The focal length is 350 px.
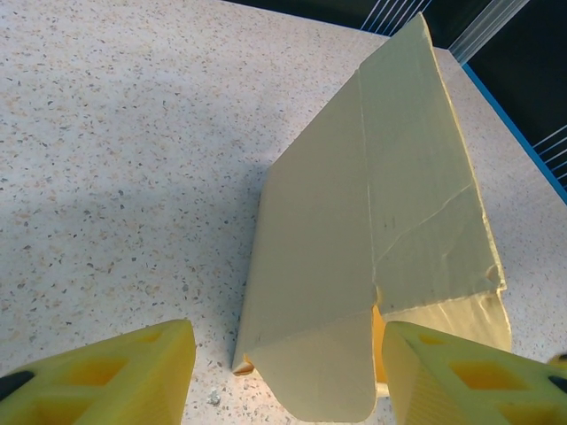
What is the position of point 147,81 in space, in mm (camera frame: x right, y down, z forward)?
(-124, -118, 312)

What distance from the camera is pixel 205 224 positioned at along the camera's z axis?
26.5 centimetres

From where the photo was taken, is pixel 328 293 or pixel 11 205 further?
pixel 11 205

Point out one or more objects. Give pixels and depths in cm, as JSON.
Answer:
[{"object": "paper box", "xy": [372, 221], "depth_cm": 14.2}]

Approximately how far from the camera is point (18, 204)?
214 millimetres

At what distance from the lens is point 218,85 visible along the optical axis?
350 millimetres

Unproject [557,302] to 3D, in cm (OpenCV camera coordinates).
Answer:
(33.7, 11.1, 42.0)

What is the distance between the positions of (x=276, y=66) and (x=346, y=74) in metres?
0.116

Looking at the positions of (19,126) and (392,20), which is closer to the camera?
(19,126)

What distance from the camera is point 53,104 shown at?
10.22 inches

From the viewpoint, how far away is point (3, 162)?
224mm

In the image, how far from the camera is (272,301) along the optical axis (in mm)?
194

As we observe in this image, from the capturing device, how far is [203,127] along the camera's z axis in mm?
313

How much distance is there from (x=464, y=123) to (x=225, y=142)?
436mm

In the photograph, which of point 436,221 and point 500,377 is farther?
point 436,221

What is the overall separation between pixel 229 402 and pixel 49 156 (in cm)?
20.6

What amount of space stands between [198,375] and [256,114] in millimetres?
247

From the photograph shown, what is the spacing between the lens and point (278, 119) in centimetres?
36.4
